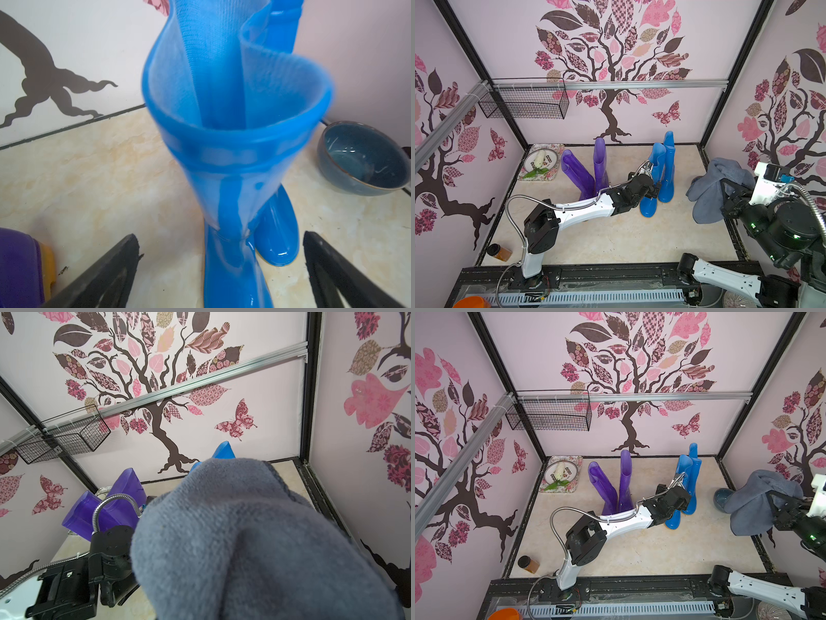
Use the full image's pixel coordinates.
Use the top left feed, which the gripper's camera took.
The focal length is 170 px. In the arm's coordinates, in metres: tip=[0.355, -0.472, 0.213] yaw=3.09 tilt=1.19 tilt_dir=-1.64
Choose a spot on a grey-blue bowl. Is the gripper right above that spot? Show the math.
Grey-blue bowl: at (364, 157)
Where the gripper would land: (212, 284)
Gap right in the image ≈ 0.309 m
Gap up in the image ≈ 0.198 m
Image right, in the arm's axes = (cos(yaw), sin(yaw)) = (cos(3.09), sin(3.09)) = (-0.999, 0.052)
Image up, in the arm's axes = (-sin(yaw), cos(yaw)) = (-0.052, -0.999)
Move = gap right × image right + gap up × image up = 0.309 × (-0.999, 0.052) + 0.198 × (-0.052, -0.999) = (-0.319, -0.182) m
Goal = tip + move = (0.355, -0.472) + (-0.319, -0.182) = (0.036, -0.654) m
Distance to move = √((-0.319)² + (-0.182)²) = 0.367 m
Lined up (within 0.02 m)? 0.367 ≥ 0.02, so no
